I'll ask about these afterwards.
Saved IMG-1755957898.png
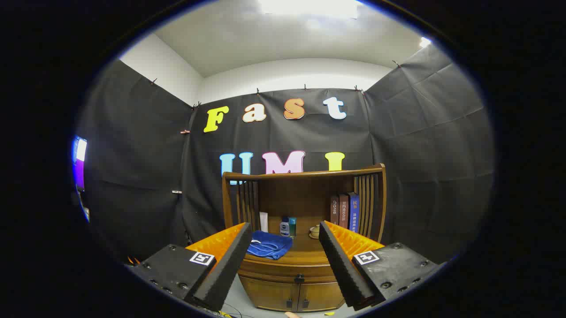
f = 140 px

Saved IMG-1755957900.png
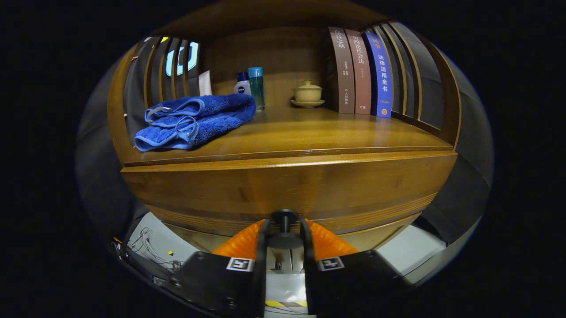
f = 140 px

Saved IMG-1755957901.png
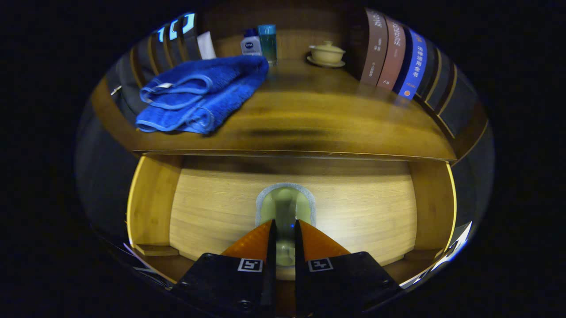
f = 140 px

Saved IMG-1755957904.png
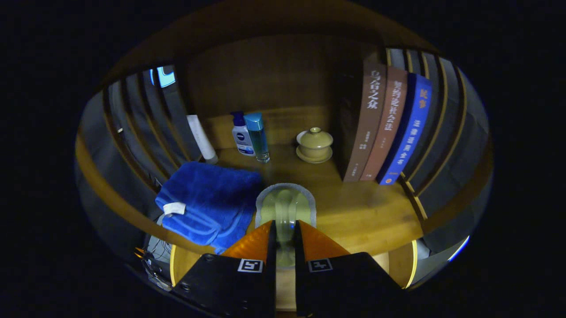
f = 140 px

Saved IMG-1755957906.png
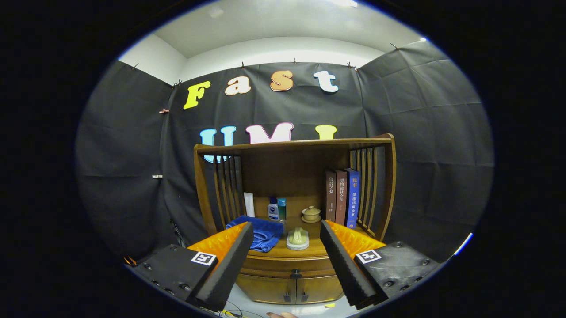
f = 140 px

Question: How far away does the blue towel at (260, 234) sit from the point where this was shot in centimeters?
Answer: 41.7 centimeters

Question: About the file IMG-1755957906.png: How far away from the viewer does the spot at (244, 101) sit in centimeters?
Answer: 100.1 centimeters

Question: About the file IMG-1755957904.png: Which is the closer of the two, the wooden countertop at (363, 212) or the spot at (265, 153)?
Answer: the wooden countertop at (363, 212)

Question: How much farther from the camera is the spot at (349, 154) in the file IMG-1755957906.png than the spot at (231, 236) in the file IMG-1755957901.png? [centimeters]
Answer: 46.7 centimeters

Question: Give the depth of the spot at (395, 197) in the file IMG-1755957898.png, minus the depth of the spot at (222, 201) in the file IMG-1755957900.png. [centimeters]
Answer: 70.2 centimeters

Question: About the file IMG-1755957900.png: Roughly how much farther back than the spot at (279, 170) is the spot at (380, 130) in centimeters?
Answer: 5.4 centimeters

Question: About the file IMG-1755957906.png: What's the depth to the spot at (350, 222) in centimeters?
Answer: 48.4 centimeters

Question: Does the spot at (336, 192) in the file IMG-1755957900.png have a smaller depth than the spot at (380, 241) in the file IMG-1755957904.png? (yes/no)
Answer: yes

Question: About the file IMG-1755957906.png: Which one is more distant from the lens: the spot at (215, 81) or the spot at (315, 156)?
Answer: the spot at (215, 81)

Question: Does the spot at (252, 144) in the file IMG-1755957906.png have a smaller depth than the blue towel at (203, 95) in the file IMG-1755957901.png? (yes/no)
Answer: no

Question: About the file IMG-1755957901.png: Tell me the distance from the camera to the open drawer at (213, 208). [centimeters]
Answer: 21.0 centimeters

